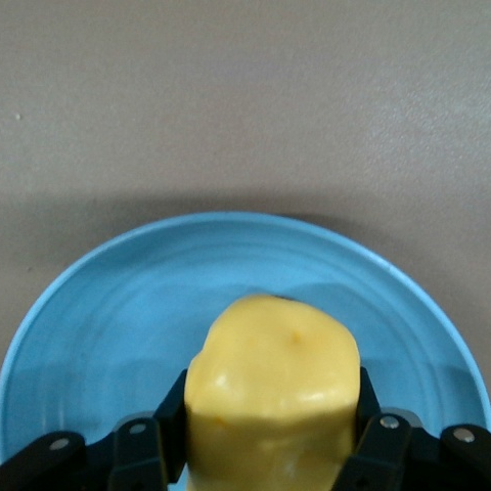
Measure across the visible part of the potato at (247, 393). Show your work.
Real size ~ 5.5 cm
Edges: (184, 393), (359, 393)
Apparent size = 359 - 184 = 175 px
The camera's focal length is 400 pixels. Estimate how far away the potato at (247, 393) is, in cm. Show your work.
Distance = focal length * real size / apparent size = 400 * 5.5 / 175 = 12.6 cm
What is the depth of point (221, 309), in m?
0.16
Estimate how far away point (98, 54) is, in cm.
15.5
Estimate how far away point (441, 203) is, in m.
0.16
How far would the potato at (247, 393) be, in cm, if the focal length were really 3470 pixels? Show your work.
Distance = focal length * real size / apparent size = 3470 * 5.5 / 175 = 109.1 cm
